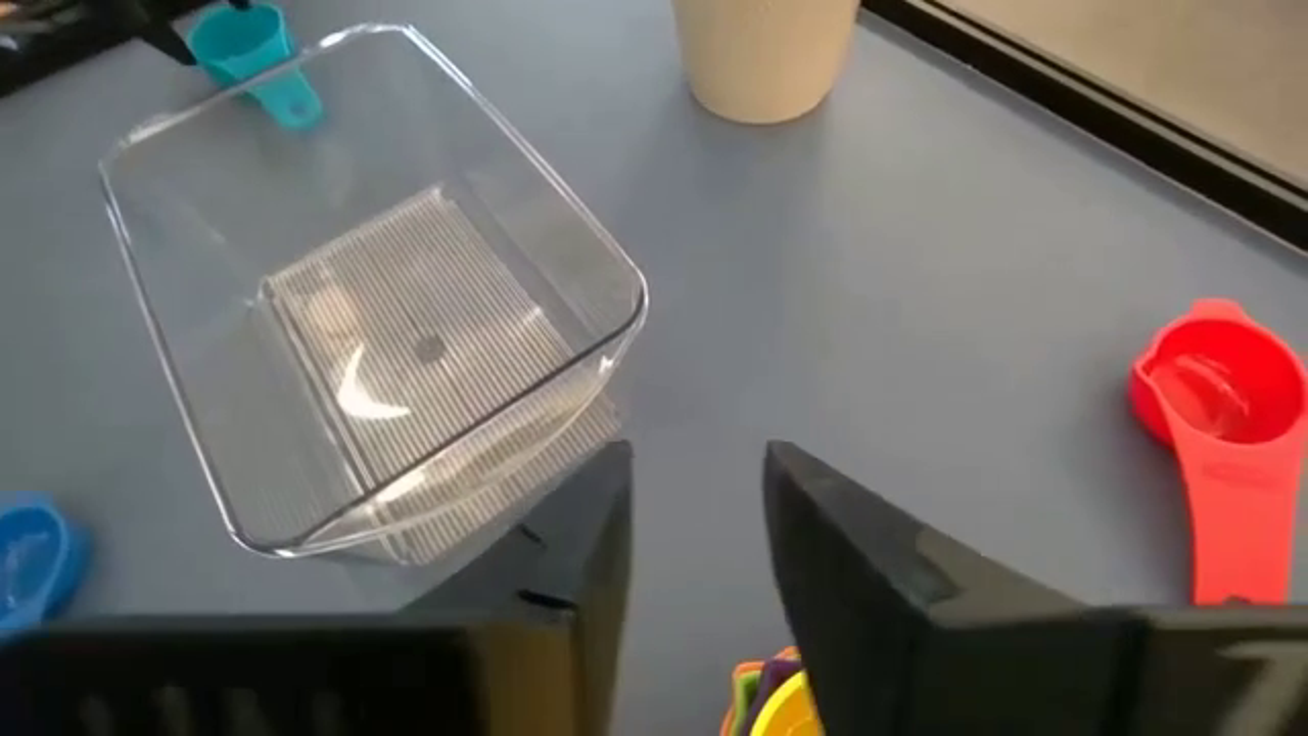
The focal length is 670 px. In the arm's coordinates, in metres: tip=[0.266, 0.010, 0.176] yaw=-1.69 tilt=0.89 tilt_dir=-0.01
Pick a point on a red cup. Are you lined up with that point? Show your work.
Red cup: at (1219, 379)
Where the gripper would land, going straight down: (740, 649)
Offset right in the picture: about 0.219 m
Offset up in the picture: about 0.105 m
Picture right, in the arm's axes = (cos(yaw), sin(yaw)) = (cos(-1.69), sin(-1.69)) = (-0.119, -0.993)
Picture up, in the arm's axes = (-sin(yaw), cos(yaw)) = (0.993, -0.119)
Move = offset right * picture right + offset up * picture up = 0.219 * (-0.119, -0.993) + 0.105 * (0.993, -0.119) = (0.078, -0.230) m
New position = tip + move = (0.266, 0.010) + (0.078, -0.230) = (0.344, -0.220) m
Distance to move = sqrt(0.078^2 + (-0.230)^2) = 0.243 m
Lined up (within 0.02 m)? 0.243 >= 0.02, so no
